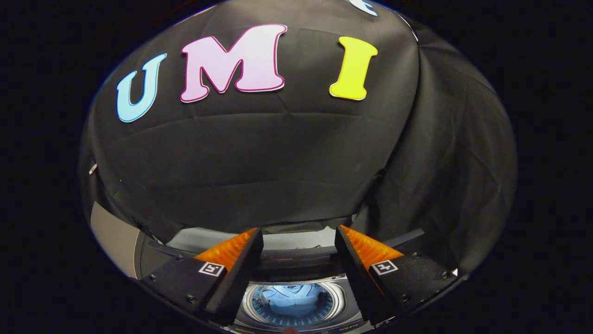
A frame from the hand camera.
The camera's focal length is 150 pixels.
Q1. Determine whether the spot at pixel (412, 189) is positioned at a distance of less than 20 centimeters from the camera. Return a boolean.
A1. false

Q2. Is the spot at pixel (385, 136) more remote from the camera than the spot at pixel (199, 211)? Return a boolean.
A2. false

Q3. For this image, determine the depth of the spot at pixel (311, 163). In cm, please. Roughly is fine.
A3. around 61 centimeters

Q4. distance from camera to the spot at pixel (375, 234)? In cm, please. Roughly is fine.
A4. around 81 centimeters

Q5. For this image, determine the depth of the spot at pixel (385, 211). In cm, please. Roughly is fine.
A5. around 72 centimeters

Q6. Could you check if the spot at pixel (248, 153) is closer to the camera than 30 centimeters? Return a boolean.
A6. false

